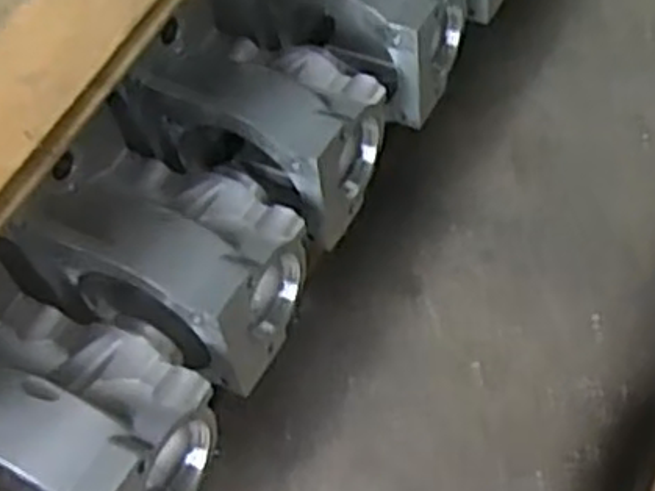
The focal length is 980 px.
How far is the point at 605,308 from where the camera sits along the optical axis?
3.386ft

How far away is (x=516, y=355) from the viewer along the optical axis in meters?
1.012

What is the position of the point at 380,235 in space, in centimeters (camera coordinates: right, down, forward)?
(6.0, -1.1, 109.2)

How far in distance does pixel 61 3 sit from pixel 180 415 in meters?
0.289

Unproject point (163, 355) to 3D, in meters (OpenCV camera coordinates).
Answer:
(-0.124, 0.084, 0.753)

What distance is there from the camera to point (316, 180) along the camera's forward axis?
0.803 meters

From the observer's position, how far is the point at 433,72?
3.127ft

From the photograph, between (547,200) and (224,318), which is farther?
(547,200)

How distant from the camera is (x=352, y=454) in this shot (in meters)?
0.967

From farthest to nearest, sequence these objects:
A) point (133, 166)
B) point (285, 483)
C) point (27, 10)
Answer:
point (285, 483), point (133, 166), point (27, 10)

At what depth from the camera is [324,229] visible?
86.6 cm

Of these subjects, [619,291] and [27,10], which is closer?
[27,10]

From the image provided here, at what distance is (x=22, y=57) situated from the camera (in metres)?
0.593

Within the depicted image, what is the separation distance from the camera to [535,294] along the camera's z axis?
41.54 inches

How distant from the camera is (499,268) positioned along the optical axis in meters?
1.081

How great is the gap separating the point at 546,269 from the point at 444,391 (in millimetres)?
194

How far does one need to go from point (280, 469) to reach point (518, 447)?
235 mm

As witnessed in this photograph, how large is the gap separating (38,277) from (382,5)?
1.243 ft

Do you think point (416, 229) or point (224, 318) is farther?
point (416, 229)

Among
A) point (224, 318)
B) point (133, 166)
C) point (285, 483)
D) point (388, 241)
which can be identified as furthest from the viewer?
point (388, 241)

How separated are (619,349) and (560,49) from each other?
434 mm

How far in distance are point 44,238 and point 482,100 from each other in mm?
637

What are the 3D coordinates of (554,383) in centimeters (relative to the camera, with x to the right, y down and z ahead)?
(23.3, 14.2, 98.9)
